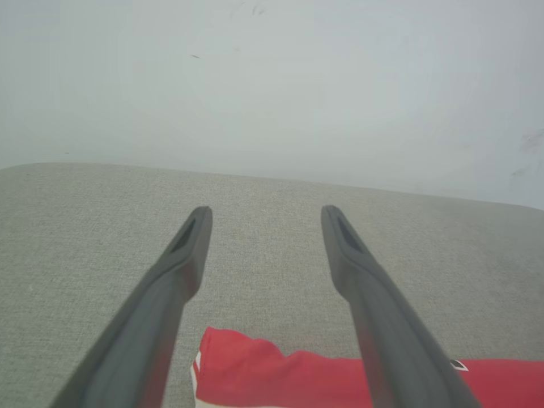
How far does the camera sit from the garment at (312, 379)? Answer: 18.4 centimeters.
Please identify which of point (5, 138) and point (183, 340) is nearest the camera. Answer: Point (183, 340).
What's the as-the-crow-flies distance from point (183, 340) to the garment at (312, 379)? Answer: 10.1 centimeters.
ok so point (280, 305) and point (90, 118), which one is further away from the camera in this shot Answer: Point (90, 118).
